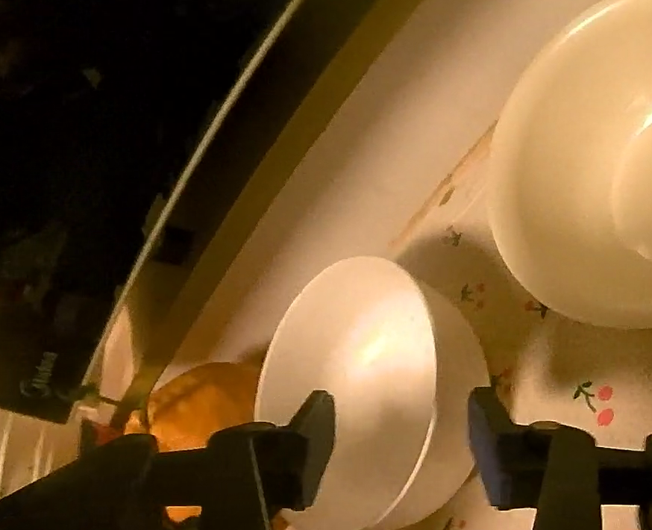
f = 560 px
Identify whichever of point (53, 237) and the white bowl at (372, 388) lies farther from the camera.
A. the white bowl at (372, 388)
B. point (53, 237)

A.

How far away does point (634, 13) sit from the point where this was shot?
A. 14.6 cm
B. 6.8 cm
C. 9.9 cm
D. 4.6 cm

A.

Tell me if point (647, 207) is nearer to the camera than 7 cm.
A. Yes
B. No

B.

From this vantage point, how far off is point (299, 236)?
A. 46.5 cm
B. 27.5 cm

B.

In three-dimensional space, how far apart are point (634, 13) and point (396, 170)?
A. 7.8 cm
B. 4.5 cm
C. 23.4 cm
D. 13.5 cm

D.

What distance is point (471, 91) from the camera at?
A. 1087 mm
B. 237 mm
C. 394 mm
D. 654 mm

B.

